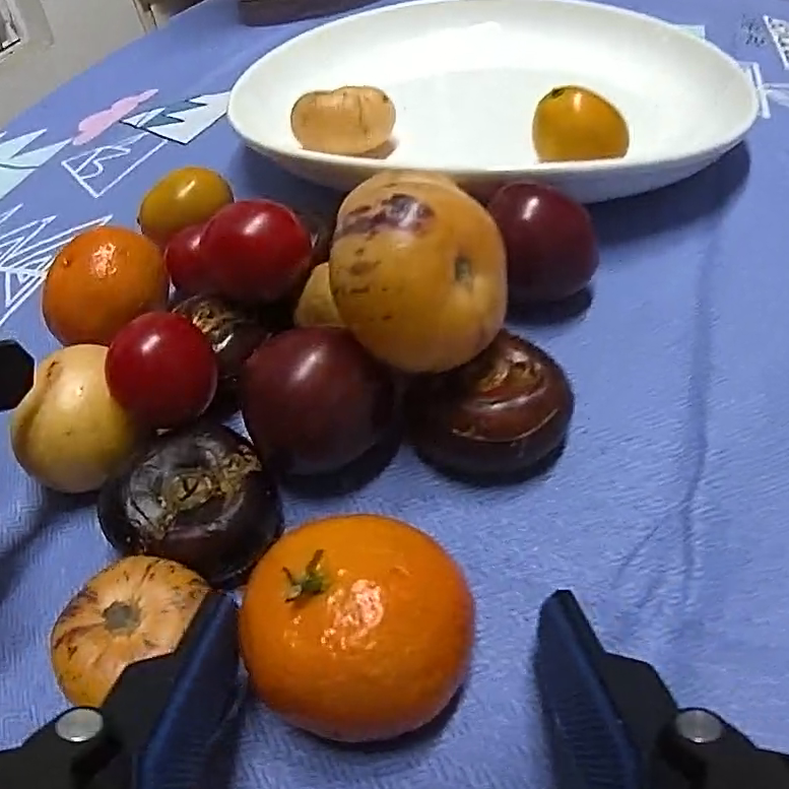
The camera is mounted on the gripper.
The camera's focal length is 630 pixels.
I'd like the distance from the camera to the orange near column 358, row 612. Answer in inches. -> 4.1
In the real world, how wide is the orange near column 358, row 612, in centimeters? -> 4.4
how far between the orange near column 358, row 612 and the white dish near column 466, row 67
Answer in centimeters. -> 33.4
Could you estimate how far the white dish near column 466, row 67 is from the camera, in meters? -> 0.316
